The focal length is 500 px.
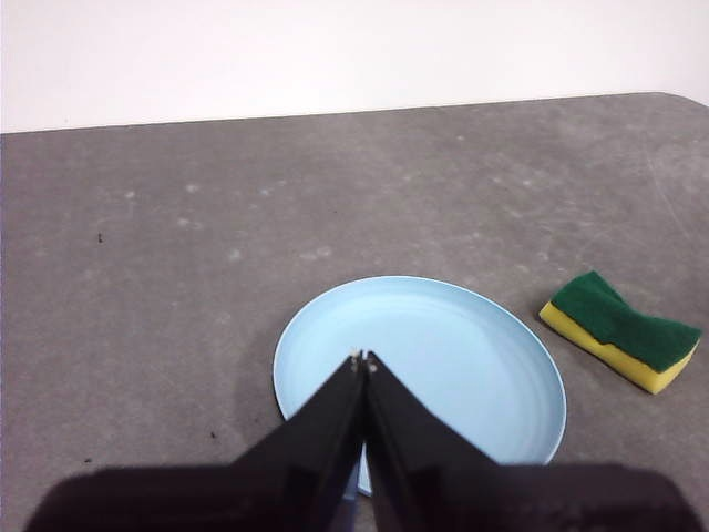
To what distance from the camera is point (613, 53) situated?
944mm

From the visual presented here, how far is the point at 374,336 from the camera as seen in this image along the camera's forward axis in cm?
40.7

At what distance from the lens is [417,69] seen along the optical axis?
0.82m

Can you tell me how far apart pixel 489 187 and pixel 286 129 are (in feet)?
1.02

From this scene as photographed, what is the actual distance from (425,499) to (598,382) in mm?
381

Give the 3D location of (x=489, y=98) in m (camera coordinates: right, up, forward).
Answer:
(0.226, 0.302, 0.905)

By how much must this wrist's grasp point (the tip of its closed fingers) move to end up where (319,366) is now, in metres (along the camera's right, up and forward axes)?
(-0.032, -0.048, 0.245)

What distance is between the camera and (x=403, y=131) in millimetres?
777

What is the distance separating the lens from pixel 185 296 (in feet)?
1.42

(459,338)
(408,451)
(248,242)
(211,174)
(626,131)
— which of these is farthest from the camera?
(626,131)

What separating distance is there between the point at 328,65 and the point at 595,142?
432 mm

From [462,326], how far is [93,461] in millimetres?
280

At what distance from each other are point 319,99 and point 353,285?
46.4 centimetres

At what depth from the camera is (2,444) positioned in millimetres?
310

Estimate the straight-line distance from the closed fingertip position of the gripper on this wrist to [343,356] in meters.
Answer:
0.26

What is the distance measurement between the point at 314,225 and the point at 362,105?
0.36 m

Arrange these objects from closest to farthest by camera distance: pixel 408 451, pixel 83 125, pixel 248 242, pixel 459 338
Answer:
pixel 408 451 < pixel 459 338 < pixel 248 242 < pixel 83 125

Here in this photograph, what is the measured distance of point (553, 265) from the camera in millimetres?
517

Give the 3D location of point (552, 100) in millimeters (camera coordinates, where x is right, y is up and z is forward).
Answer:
(356, 313, 951)

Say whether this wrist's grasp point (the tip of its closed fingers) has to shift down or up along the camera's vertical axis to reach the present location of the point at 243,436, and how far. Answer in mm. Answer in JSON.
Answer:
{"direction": "down", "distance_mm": 84}

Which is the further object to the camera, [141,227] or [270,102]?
[270,102]

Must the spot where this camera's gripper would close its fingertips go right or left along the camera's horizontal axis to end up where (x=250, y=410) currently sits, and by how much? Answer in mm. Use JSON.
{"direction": "left", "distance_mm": 77}

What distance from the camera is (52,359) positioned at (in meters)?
0.37

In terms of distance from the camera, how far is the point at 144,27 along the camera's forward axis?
2.133ft

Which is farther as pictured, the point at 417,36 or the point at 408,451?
the point at 417,36

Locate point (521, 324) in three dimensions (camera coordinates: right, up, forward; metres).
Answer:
(0.126, -0.046, 0.403)

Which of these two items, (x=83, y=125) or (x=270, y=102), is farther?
(x=270, y=102)
